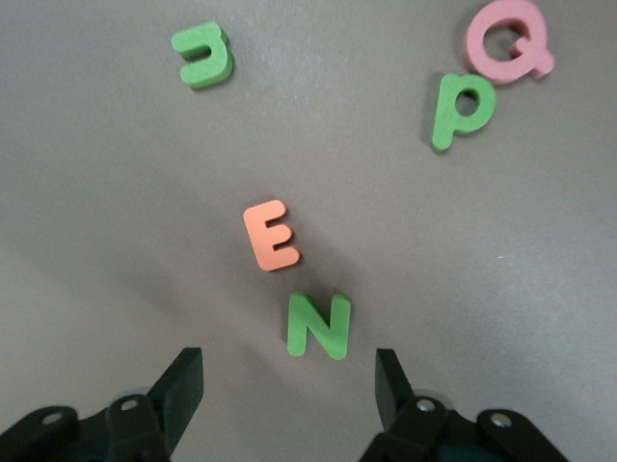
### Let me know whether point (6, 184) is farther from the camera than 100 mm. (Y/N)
Y

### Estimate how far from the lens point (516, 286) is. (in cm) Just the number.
18.0

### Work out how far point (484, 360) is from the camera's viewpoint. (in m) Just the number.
0.186

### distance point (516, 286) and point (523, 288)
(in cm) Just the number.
0.3

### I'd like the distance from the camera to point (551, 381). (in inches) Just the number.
7.3

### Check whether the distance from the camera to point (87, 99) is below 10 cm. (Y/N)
N

